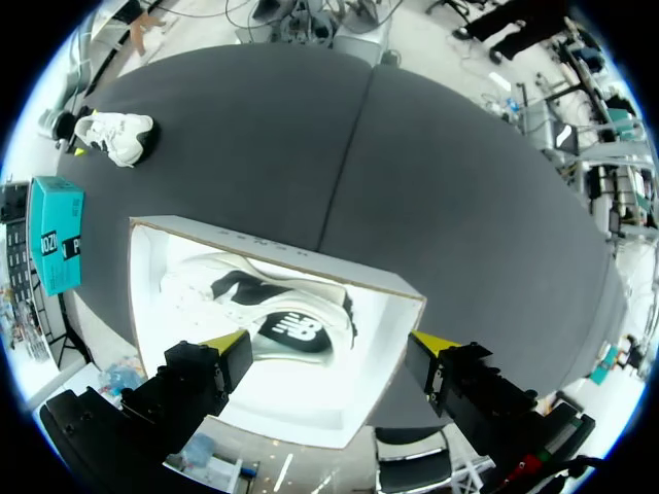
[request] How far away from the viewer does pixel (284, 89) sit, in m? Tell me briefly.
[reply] The distance between the lens and pixel (284, 89) is 0.264 metres.
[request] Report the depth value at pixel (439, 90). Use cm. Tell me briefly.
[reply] The estimated depth of pixel (439, 90) from the camera is 26.2 centimetres.
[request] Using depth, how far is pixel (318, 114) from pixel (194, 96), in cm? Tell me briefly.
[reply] distance from pixel (318, 114) to pixel (194, 96) is roughly 24.6 centimetres
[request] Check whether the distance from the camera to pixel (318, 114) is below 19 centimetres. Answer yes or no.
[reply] no
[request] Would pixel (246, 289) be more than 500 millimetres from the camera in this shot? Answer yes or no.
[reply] no
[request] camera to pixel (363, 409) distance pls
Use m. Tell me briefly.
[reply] The distance from the camera to pixel (363, 409) is 0.257 metres.
